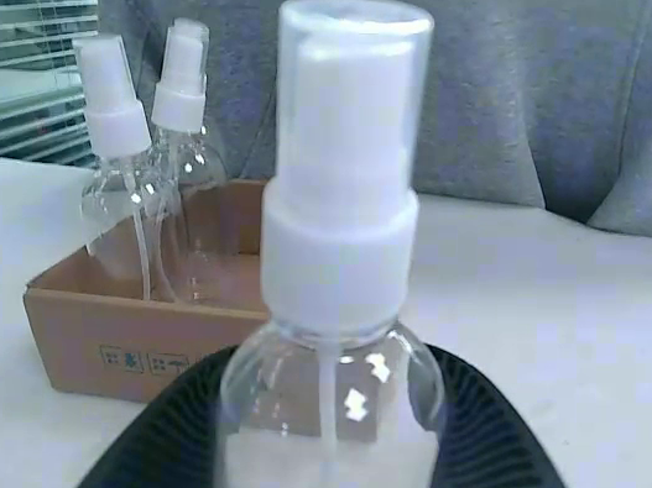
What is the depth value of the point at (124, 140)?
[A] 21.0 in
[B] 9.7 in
B
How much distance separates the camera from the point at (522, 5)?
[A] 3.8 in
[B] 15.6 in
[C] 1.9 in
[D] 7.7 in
B
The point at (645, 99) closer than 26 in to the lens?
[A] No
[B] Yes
B
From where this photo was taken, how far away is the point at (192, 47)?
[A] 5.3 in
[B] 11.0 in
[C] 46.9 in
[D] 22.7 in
B
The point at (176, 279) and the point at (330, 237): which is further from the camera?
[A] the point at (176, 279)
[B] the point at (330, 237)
A
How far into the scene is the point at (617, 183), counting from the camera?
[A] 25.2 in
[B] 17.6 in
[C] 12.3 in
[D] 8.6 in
B
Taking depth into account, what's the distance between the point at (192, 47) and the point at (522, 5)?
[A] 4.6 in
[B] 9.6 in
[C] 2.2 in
B
